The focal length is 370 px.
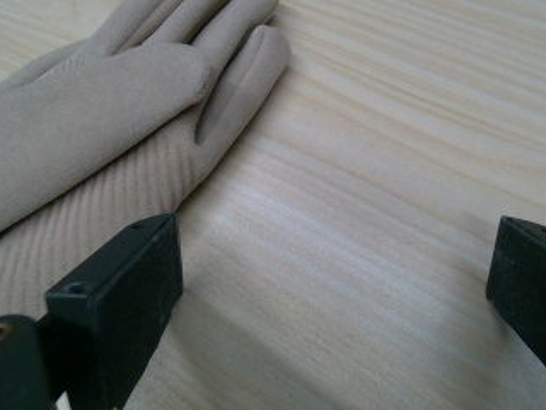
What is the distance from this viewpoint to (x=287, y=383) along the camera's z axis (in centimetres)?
9.4

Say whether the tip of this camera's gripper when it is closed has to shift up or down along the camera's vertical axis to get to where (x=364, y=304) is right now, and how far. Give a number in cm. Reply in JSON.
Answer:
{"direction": "down", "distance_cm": 2.1}

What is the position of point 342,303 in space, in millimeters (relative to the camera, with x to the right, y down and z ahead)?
(19, 27, 102)

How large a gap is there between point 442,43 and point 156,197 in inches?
4.99

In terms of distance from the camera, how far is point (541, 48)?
140mm

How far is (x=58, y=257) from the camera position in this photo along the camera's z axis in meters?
0.090

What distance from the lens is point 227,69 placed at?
0.136 meters

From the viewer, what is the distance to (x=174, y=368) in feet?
0.322

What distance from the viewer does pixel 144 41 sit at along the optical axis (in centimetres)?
14.3

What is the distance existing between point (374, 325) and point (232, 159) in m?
0.069

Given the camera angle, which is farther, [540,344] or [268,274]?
[268,274]

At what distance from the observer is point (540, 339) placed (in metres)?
0.070

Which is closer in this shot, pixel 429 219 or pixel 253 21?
pixel 429 219

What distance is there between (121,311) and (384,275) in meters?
0.071

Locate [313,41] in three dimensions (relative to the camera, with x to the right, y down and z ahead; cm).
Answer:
(1.7, -6.7, 15.1)

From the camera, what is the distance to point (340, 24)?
0.507 feet

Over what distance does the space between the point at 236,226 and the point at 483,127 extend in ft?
0.302

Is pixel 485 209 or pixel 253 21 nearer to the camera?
pixel 485 209

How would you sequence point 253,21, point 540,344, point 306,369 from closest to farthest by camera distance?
point 540,344 → point 306,369 → point 253,21

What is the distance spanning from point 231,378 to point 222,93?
0.090m

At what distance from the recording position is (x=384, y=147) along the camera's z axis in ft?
0.409

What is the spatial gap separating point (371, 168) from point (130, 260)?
8.3 centimetres

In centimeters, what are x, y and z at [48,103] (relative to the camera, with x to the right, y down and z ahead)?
(-6.8, -3.1, 11.8)

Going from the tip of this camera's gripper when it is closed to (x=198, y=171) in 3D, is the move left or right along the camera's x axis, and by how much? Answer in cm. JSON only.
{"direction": "left", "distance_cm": 4.0}

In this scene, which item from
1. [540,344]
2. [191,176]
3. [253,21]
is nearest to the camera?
[540,344]

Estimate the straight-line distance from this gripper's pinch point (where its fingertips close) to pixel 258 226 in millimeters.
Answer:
21

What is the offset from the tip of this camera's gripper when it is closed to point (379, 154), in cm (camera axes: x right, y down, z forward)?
(2.0, -2.3, 1.2)
